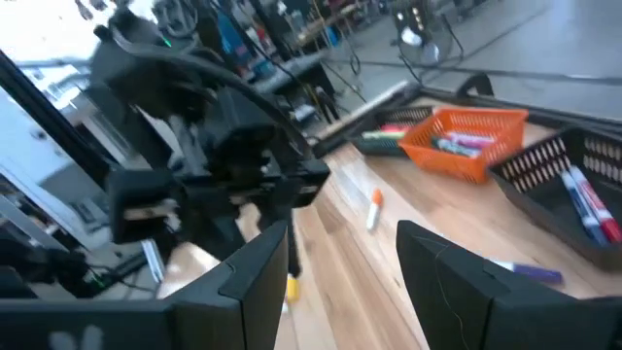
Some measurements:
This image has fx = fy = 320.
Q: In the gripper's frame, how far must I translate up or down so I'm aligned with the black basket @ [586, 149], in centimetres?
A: 3.8 centimetres down
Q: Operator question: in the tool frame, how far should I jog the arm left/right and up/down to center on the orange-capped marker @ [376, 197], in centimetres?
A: 9.3 centimetres right; 15.6 centimetres down
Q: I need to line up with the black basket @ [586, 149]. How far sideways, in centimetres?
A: 29.3 centimetres right
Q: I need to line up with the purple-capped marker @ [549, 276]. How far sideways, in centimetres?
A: 20.2 centimetres right
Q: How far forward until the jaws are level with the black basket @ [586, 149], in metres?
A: about 0.239 metres
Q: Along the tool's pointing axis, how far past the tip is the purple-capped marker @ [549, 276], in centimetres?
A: about 13.5 centimetres
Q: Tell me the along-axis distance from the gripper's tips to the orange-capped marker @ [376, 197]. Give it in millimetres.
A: about 368 millimetres
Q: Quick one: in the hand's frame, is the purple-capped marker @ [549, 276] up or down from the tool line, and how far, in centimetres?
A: 12.7 centimetres down
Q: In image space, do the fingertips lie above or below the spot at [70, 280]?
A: above
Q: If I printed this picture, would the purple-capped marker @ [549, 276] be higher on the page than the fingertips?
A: no
